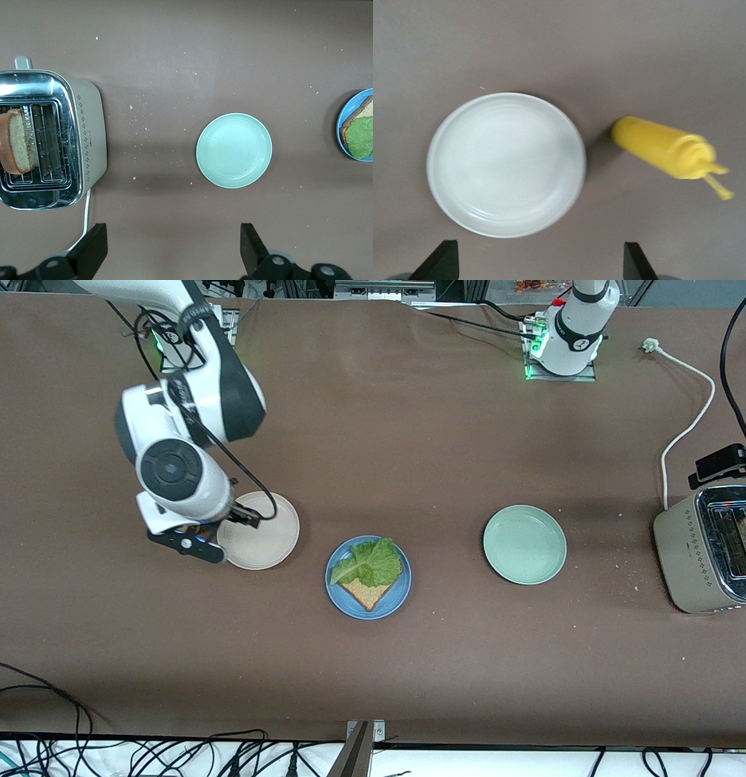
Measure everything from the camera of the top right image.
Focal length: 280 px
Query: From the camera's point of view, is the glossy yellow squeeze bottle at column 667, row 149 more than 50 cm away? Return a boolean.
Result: false
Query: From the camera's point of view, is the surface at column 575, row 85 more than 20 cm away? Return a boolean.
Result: true
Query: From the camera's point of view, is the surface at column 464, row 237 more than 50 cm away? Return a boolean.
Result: false
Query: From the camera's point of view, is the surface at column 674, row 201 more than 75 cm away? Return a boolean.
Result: false
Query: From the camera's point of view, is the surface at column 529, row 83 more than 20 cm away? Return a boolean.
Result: true
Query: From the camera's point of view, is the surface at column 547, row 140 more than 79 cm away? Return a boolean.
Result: false
